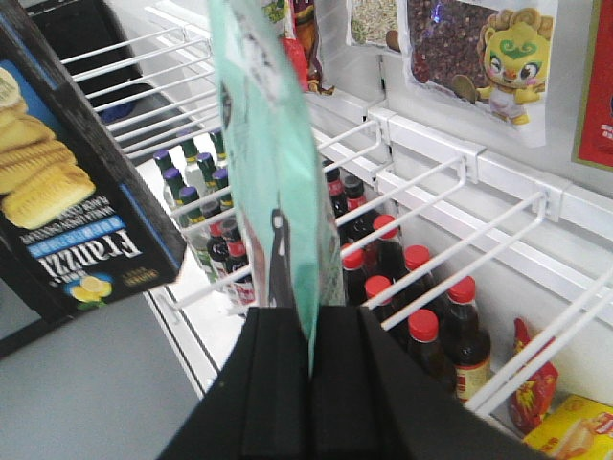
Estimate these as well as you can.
The range from the camera to the spot at 497,181 is 466mm.
distance from the spot at 347,187 to the spot at 345,187 is roughly 4mm
The spot at 574,253 sits 465mm from the camera.
In this image, the spot at 13,388 is behind the spot at 347,187 by roughly 747mm.
